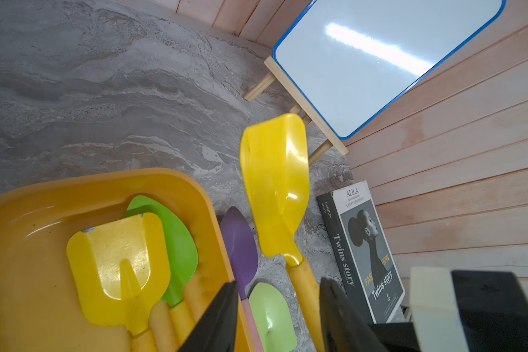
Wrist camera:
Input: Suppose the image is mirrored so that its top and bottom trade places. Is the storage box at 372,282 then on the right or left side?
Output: Right.
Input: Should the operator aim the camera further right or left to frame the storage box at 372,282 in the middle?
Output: Right.
